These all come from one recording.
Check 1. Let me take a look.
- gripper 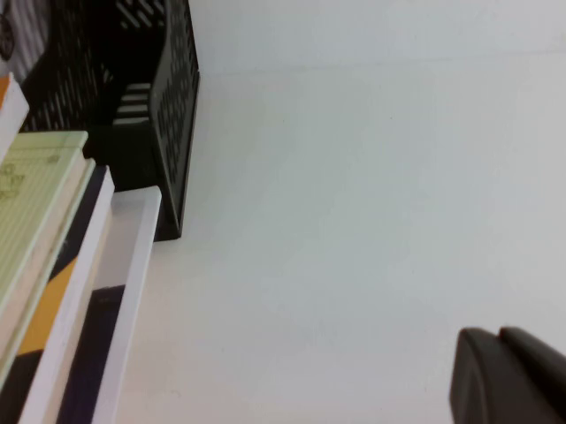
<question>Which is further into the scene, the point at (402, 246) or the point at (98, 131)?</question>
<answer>The point at (402, 246), by depth.</answer>
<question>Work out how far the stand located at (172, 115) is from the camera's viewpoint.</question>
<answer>392 mm.</answer>
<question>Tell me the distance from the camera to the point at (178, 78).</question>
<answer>It's 430 mm away.</answer>
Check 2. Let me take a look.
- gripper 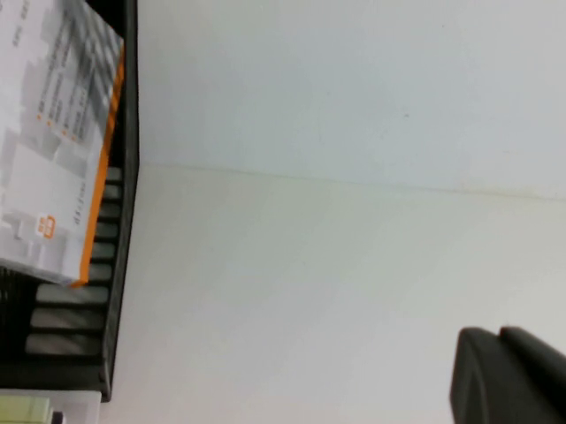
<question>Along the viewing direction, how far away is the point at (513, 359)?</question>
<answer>Maybe 98 mm.</answer>
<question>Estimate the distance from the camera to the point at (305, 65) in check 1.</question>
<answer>Depth: 570 mm.</answer>
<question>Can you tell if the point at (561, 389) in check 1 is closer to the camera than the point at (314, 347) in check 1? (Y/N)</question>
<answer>Y.</answer>
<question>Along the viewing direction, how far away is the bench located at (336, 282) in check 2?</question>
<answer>About 564 mm from the camera.</answer>
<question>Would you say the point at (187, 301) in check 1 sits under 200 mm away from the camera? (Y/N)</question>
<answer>N.</answer>
